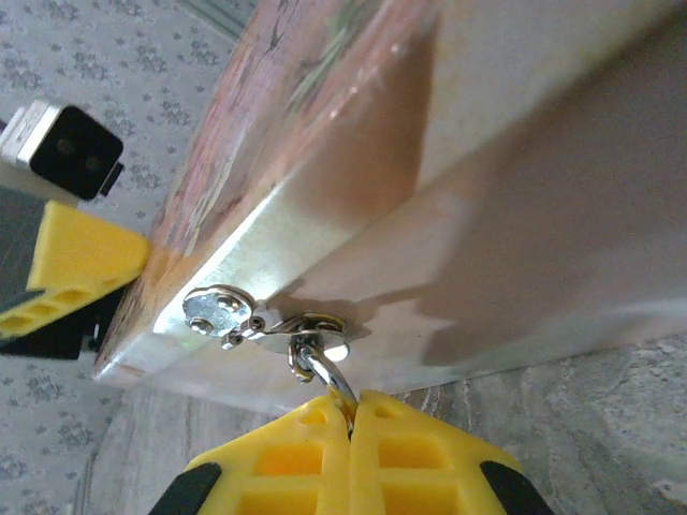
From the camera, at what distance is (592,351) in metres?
0.10

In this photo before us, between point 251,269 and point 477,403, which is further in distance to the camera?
point 477,403

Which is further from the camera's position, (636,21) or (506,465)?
(506,465)

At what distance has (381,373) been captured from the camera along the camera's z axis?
0.13 metres

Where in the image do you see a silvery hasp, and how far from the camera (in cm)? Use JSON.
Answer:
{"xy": [268, 322], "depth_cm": 9.8}

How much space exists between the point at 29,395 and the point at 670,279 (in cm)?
76.4

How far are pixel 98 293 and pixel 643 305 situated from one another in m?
0.18

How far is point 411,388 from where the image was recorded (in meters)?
0.14

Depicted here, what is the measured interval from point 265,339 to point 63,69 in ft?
2.32

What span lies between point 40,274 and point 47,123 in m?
0.11

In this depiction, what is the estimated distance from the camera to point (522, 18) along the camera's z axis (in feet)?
0.13

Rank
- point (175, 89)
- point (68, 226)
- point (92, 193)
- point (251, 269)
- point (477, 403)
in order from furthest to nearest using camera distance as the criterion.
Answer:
point (175, 89)
point (92, 193)
point (68, 226)
point (477, 403)
point (251, 269)

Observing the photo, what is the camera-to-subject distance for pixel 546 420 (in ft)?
0.33

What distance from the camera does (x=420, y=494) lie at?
0.193 ft

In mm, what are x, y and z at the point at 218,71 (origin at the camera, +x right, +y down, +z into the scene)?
(-216, -319, 712)

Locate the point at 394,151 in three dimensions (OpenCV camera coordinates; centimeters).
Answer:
(0.6, -1.4, 5.5)

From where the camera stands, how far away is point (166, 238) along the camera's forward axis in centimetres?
13.9

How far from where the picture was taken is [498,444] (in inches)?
4.19
